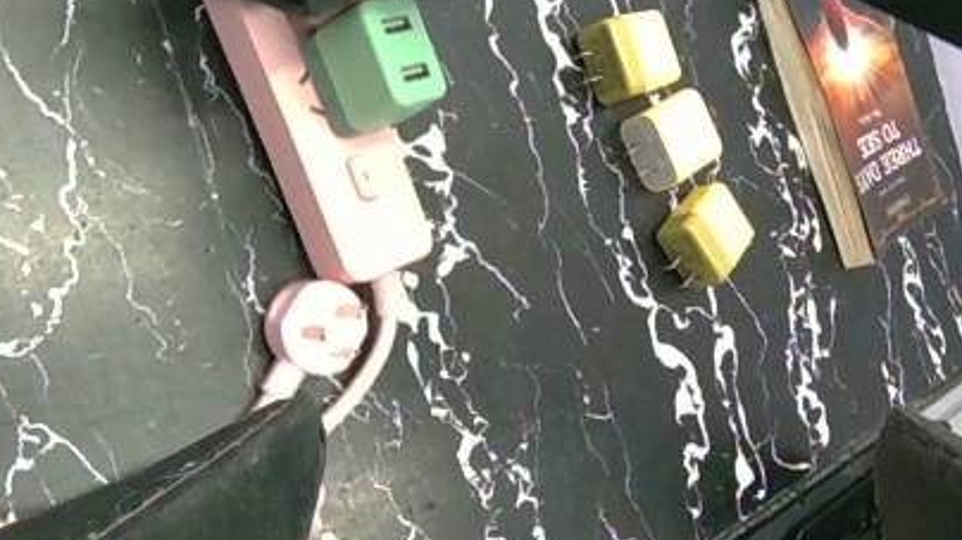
Query: Which of the pink power strip or the dark green plug survives longer if the picture is cropped downward from its top? Answer in JSON.
Result: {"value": "the pink power strip"}
Query: Which direction in the camera image, right or left, would you advise sending the gripper so it ends up farther from the dark green plug? Answer in JSON.
Result: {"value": "right"}
